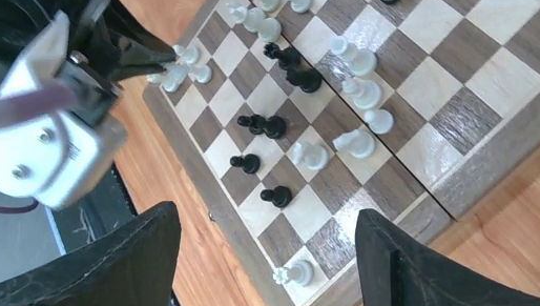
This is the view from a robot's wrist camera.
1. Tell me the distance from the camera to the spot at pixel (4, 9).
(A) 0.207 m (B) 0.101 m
(A) 0.207 m
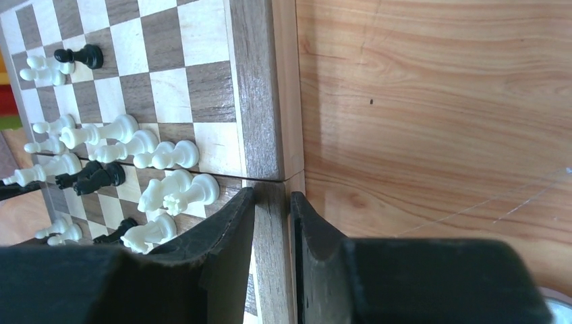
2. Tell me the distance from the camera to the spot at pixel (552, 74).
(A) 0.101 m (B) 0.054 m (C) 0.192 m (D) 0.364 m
(A) 0.101 m
